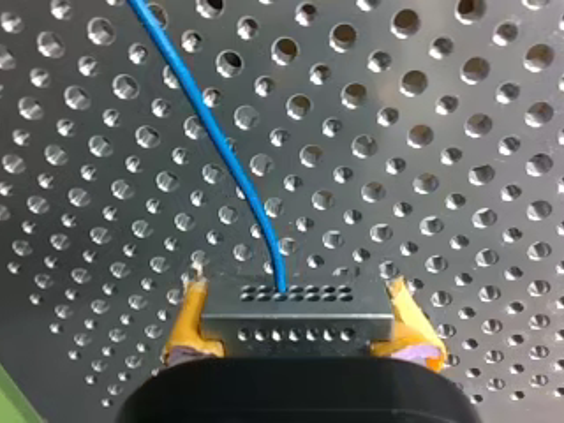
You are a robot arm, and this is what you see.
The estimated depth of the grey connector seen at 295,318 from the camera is 11.0 centimeters.
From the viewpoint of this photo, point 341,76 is 18.4 centimeters away.
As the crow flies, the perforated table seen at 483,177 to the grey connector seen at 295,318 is 12.2 centimeters.
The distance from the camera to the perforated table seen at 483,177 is 20.1 centimeters.
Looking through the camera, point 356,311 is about 11.1 centimeters away.
